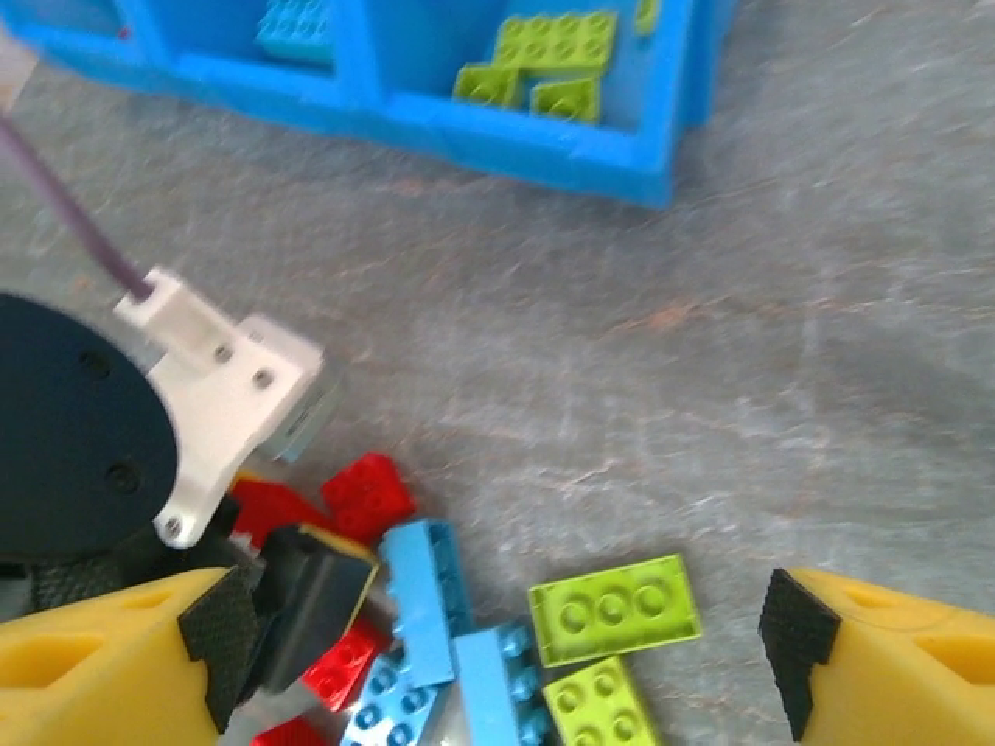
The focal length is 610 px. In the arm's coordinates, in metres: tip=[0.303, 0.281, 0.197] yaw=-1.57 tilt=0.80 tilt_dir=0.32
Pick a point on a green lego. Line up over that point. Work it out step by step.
Green lego: pixel (633, 606)
Going straight down, the gripper lands at: (635, 568)
Offset right in the picture ≈ -0.002 m
Offset up in the picture ≈ -0.016 m
Picture right, in the arm's axes = (cos(yaw), sin(yaw)) = (cos(-1.57), sin(-1.57)) = (0.001, -1.000)
Picture up, in the arm's axes = (-sin(yaw), cos(yaw)) = (1.000, 0.001)
Move = offset right × picture right + offset up × picture up = -0.002 × (0.001, -1.000) + (-0.016) × (1.000, 0.001) = (-0.016, 0.002) m
Goal = tip + move = (0.303, 0.281) + (-0.016, 0.002) = (0.287, 0.283) m
Distance to move = √((-0.016)² + 0.002²) = 0.016 m
Lined up before the move (within 0.02 m)? 0.016 < 0.02, so yes
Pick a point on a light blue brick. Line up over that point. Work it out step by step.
Light blue brick: pixel (499, 672)
Going straight down, the gripper lands at: (635, 568)
Offset right in the picture ≈ -0.052 m
Offset up in the picture ≈ -0.039 m
Picture right, in the arm's axes = (cos(yaw), sin(yaw)) = (cos(-1.57), sin(-1.57)) = (0.001, -1.000)
Picture up, in the arm's axes = (-sin(yaw), cos(yaw)) = (1.000, 0.001)
Move = offset right × picture right + offset up × picture up = -0.052 × (0.001, -1.000) + (-0.039) × (1.000, 0.001) = (-0.039, 0.052) m
Goal = tip + move = (0.303, 0.281) + (-0.039, 0.052) = (0.264, 0.333) m
Distance to move = √((-0.039)² + 0.052²) = 0.065 m
Lined up before the move (within 0.02 m)? 0.065 ≥ 0.02, so no
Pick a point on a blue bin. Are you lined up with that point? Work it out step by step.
Blue bin: pixel (384, 92)
Going straight down, the gripper lands at: (635, 568)
Offset right in the picture ≈ -0.099 m
Offset up in the picture ≈ 0.217 m
Picture right, in the arm's axes = (cos(yaw), sin(yaw)) = (cos(-1.57), sin(-1.57)) = (0.001, -1.000)
Picture up, in the arm's axes = (-sin(yaw), cos(yaw)) = (1.000, 0.001)
Move = offset right × picture right + offset up × picture up = -0.099 × (0.001, -1.000) + 0.217 × (1.000, 0.001) = (0.217, 0.099) m
Goal = tip + move = (0.303, 0.281) + (0.217, 0.099) = (0.520, 0.380) m
Distance to move = √(0.217² + 0.099²) = 0.239 m
Lined up (within 0.02 m)? 0.239 ≥ 0.02, so no
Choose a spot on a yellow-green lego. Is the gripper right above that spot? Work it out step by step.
Yellow-green lego: pixel (571, 42)
Going straight down, the gripper lands at: (635, 568)
Offset right in the picture ≈ -0.015 m
Offset up in the picture ≈ 0.265 m
Picture right, in the arm's axes = (cos(yaw), sin(yaw)) = (cos(-1.57), sin(-1.57)) = (0.001, -1.000)
Picture up, in the arm's axes = (-sin(yaw), cos(yaw)) = (1.000, 0.001)
Move = offset right × picture right + offset up × picture up = -0.015 × (0.001, -1.000) + 0.265 × (1.000, 0.001) = (0.265, 0.015) m
Goal = tip + move = (0.303, 0.281) + (0.265, 0.015) = (0.568, 0.296) m
Distance to move = √(0.265² + 0.015²) = 0.265 m
Lined up (within 0.02 m)? 0.265 ≥ 0.02, so no
